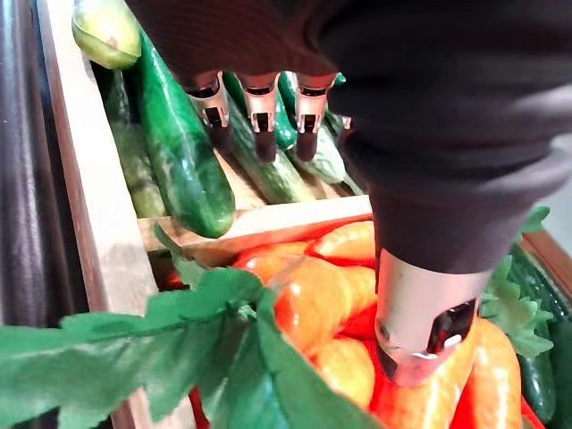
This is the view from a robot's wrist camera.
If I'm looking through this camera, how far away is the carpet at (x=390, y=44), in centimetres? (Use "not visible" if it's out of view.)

not visible

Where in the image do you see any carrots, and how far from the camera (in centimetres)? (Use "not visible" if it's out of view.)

(x=313, y=296), 11.0 centimeters

